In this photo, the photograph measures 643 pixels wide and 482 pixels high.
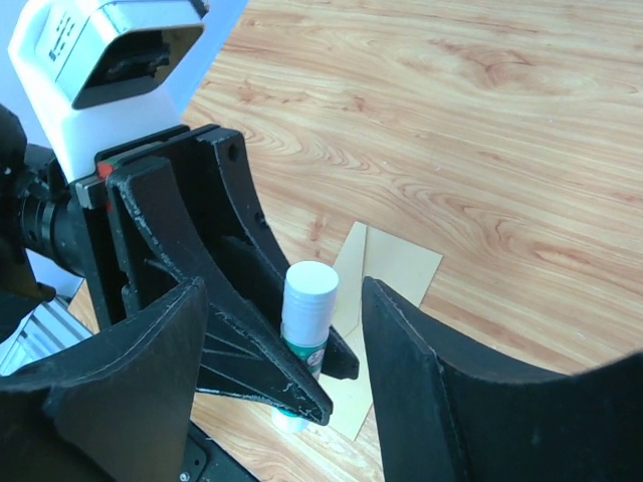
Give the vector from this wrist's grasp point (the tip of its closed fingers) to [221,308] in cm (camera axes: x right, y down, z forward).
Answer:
(-1.8, 0.8, 1.2)

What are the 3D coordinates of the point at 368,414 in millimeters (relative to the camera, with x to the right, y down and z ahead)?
(48, 183, 460)

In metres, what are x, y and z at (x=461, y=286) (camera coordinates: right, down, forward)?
(0.146, 0.048, 0.470)

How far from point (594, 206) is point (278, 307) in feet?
1.30

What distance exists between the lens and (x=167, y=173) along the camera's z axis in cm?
15.0

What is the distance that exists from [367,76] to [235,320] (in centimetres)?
50.8

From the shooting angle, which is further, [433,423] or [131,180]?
[131,180]

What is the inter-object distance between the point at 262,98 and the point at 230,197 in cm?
50.8

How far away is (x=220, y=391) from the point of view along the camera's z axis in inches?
7.25

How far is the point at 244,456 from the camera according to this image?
19.24 inches

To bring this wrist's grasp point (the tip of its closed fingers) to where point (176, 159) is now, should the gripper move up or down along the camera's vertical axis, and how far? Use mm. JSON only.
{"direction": "up", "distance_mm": 50}

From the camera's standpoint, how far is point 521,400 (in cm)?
5.0

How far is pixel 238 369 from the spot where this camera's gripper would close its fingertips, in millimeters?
50

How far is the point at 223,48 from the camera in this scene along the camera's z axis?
705mm

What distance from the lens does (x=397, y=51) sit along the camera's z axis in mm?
588

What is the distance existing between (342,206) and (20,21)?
1.432 feet

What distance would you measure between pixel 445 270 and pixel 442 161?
132mm

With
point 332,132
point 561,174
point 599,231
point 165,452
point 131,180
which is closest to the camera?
point 165,452

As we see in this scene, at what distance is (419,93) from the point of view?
55.7 cm

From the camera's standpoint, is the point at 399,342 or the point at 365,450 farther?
the point at 365,450

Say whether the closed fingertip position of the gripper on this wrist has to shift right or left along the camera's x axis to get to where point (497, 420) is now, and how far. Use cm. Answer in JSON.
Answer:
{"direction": "right", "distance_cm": 4.1}

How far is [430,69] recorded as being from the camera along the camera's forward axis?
0.56 meters

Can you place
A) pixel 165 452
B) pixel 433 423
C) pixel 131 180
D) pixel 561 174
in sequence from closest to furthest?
pixel 433 423 → pixel 165 452 → pixel 131 180 → pixel 561 174

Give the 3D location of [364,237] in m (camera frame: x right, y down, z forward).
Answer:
(0.049, -0.004, 0.521)

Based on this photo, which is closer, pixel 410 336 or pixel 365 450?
pixel 410 336

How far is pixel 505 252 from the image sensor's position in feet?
1.53

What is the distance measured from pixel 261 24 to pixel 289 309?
657mm
